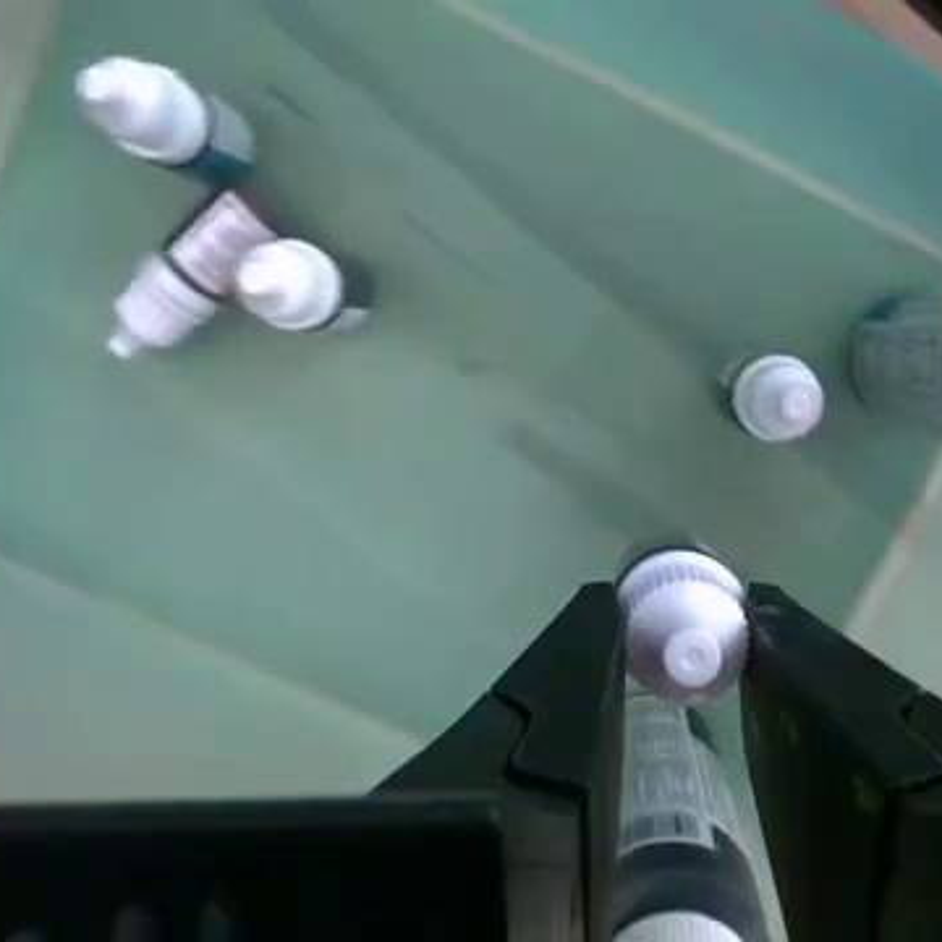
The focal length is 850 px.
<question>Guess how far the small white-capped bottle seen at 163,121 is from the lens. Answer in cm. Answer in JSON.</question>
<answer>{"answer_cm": 16.5}</answer>
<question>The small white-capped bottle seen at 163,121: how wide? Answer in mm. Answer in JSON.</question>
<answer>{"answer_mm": 18}</answer>
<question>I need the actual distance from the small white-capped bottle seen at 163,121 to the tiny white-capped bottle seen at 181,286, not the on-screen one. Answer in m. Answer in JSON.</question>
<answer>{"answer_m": 0.037}</answer>
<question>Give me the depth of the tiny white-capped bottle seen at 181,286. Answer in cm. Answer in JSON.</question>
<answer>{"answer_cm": 18.8}</answer>
